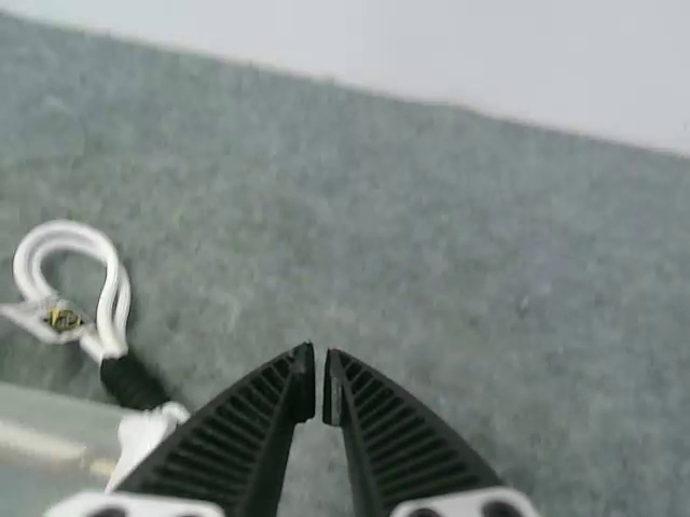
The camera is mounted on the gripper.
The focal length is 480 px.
Between the spot at (243, 164) and the spot at (221, 323), the object deeper in the scene is the spot at (243, 164).
Between the spot at (109, 89) and the spot at (446, 271), the object deeper in the scene is the spot at (109, 89).
Between the spot at (226, 175) and the spot at (184, 321), the object deeper in the scene is the spot at (226, 175).
Along the camera's viewing axis, the spot at (106, 166) is 291 millimeters out.
The spot at (243, 164) and the spot at (109, 89) sit about 113 millimeters from each other.
